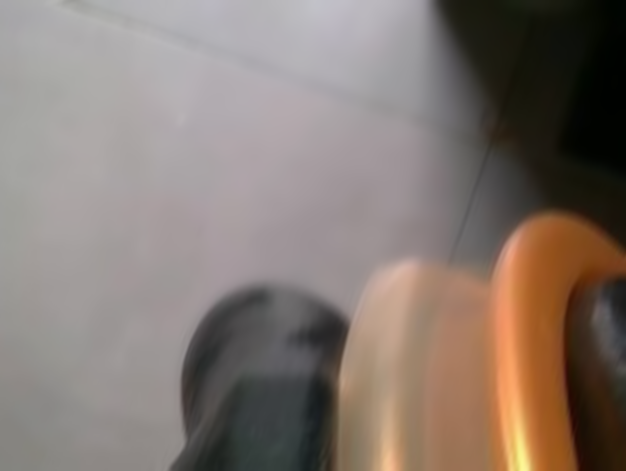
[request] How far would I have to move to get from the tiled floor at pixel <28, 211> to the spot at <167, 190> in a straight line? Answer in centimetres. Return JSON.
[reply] {"result_cm": 11.0}
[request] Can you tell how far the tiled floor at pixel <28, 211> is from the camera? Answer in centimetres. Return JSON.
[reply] {"result_cm": 69.5}
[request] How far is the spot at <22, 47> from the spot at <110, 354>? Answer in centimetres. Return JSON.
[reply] {"result_cm": 25.1}
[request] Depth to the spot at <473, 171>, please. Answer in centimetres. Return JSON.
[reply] {"result_cm": 67.7}
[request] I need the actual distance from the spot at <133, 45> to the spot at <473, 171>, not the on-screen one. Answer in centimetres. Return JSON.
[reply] {"result_cm": 28.4}
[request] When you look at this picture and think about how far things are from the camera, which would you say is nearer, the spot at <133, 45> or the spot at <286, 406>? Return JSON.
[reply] {"result": "spot at <286, 406>"}
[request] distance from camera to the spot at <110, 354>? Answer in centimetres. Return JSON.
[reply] {"result_cm": 68.5}
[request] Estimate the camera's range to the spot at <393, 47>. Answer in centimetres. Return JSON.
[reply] {"result_cm": 69.2}
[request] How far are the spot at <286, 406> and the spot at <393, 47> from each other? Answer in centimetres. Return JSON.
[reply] {"result_cm": 64.7}
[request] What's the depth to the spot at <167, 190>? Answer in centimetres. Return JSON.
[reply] {"result_cm": 68.7}
